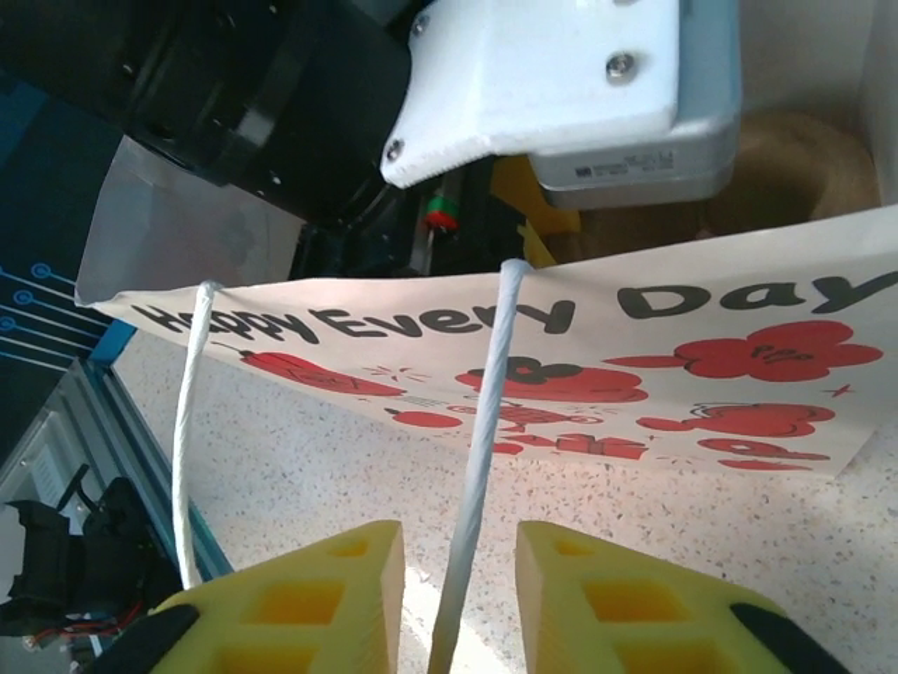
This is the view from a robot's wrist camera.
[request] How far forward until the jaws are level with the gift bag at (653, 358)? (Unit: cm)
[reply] 5.2
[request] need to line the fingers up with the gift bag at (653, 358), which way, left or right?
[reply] right
